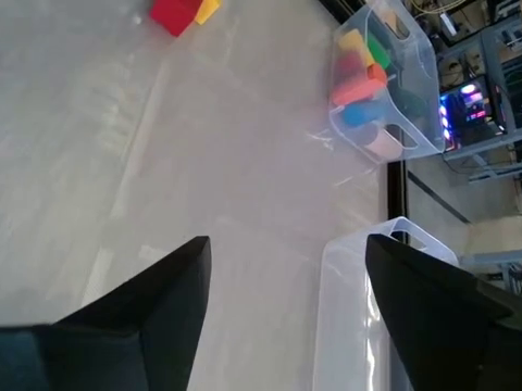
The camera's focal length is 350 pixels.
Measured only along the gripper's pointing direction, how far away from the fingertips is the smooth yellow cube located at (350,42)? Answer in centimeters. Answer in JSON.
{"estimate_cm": 39.6}
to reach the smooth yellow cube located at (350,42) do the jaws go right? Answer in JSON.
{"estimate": true}
